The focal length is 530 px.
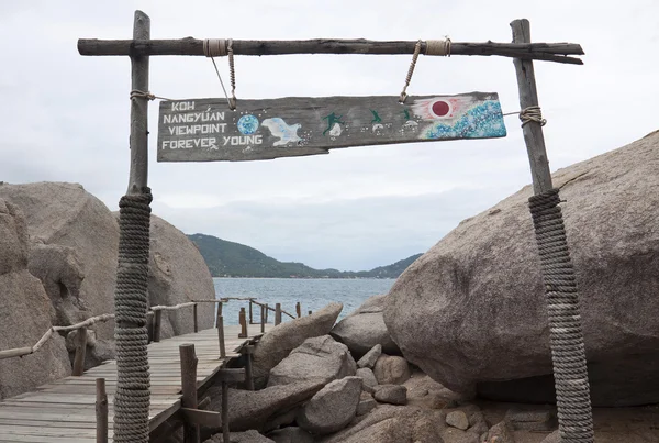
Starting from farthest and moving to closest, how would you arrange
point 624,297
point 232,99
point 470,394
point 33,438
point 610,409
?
1. point 470,394
2. point 610,409
3. point 624,297
4. point 33,438
5. point 232,99

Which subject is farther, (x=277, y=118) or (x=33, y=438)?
(x=33, y=438)

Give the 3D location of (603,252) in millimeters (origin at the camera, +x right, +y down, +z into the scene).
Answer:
(3668, 412, 7078)

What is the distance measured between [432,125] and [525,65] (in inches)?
46.4

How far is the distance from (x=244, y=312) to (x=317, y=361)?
9.71 ft

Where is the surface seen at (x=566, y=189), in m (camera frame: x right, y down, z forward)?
(3.85, -0.52, 8.59)

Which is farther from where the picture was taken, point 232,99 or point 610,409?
point 610,409

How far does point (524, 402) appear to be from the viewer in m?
9.83

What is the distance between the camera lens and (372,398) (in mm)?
11875

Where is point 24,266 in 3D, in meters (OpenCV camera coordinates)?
(-5.27, 0.78, 9.15)

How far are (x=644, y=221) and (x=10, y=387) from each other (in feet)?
30.4

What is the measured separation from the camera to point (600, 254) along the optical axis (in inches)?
280

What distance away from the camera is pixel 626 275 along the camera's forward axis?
22.9 feet

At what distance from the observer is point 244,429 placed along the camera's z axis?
11164 mm

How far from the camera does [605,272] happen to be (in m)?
7.10

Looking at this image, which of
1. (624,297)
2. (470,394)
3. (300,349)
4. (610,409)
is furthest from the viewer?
(300,349)

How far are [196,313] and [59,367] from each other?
6.64 metres

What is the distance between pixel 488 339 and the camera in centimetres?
833

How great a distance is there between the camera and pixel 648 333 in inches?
274

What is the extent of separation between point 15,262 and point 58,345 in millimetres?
1750

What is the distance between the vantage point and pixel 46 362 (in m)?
8.79

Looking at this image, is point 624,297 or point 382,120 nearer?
point 382,120

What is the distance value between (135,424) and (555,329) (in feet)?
12.5
